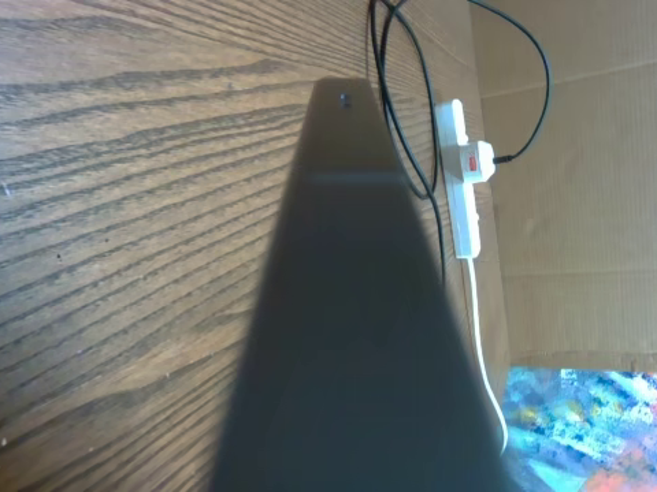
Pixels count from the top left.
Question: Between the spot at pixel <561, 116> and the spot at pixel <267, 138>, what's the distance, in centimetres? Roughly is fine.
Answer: The distance is about 79 cm.

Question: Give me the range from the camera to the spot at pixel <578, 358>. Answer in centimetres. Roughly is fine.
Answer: 94 cm.

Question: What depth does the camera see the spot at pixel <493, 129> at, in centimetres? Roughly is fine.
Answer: Estimated at 90 cm.

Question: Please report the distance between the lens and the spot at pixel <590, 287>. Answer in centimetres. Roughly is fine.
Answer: Somewhere near 89 cm.

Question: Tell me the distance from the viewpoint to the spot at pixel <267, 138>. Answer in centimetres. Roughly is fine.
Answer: Estimated at 24 cm.

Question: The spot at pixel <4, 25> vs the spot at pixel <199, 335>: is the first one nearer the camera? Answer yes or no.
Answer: Yes.

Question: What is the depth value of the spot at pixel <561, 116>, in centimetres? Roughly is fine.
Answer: Around 83 cm.

